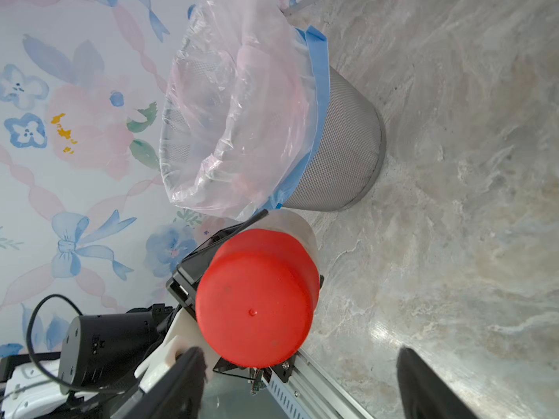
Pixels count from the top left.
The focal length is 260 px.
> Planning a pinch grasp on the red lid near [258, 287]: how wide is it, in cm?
5.9
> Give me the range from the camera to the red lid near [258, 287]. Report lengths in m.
0.131
